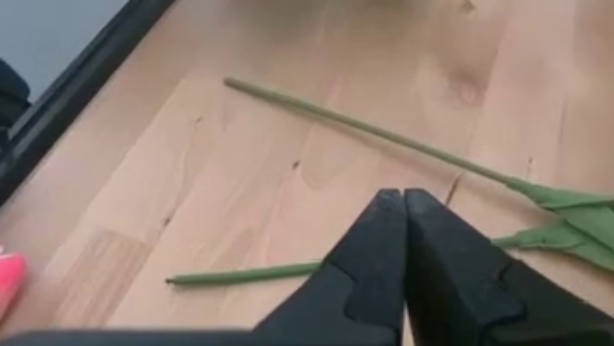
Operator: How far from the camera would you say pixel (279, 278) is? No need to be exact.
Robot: 28 centimeters
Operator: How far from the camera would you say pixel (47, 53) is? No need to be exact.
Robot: 153 centimeters
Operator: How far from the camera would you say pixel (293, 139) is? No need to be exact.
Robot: 33 centimeters
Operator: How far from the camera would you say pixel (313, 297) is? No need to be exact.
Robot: 7 centimeters
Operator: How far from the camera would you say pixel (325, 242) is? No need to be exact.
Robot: 29 centimeters
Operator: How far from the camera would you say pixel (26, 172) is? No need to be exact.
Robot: 34 centimeters
